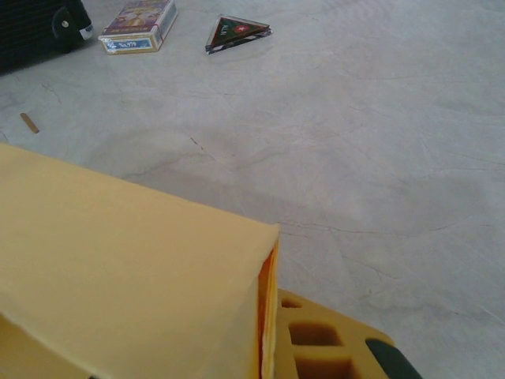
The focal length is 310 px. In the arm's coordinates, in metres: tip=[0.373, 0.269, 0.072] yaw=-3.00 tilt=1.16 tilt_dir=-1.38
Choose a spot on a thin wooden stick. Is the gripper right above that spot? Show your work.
Thin wooden stick: pixel (25, 118)
Going straight down, the gripper lands at: (267, 353)
Gap right in the image: about -0.207 m
Gap up in the image: about 0.192 m
Image right, in the arm's axes = (cos(yaw), sin(yaw)) = (cos(-3.00), sin(-3.00)) = (-0.990, -0.141)
Image up, in the arm's axes = (-sin(yaw), cos(yaw)) = (0.141, -0.990)
Move = gap right * image right + gap up * image up = -0.207 * (-0.990, -0.141) + 0.192 * (0.141, -0.990) = (0.232, -0.161) m
New position = tip + move = (0.373, 0.269) + (0.232, -0.161) = (0.605, 0.108) m
Distance to move = sqrt(0.232^2 + (-0.161)^2) = 0.282 m
Lined up (within 0.02 m)? 0.282 >= 0.02, so no
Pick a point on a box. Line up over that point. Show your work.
Box: pixel (140, 27)
Going straight down, the gripper lands at: (267, 353)
Gap right in the image: about -0.117 m
Gap up in the image: about 0.300 m
Image right, in the arm's axes = (cos(yaw), sin(yaw)) = (cos(-3.00), sin(-3.00)) = (-0.990, -0.141)
Image up, in the arm's axes = (-sin(yaw), cos(yaw)) = (0.141, -0.990)
Move = gap right * image right + gap up * image up = -0.117 * (-0.990, -0.141) + 0.300 * (0.141, -0.990) = (0.158, -0.281) m
New position = tip + move = (0.373, 0.269) + (0.158, -0.281) = (0.531, -0.012) m
Distance to move = sqrt(0.158^2 + (-0.281)^2) = 0.322 m
Lined up already (within 0.02 m)? 0.322 >= 0.02, so no
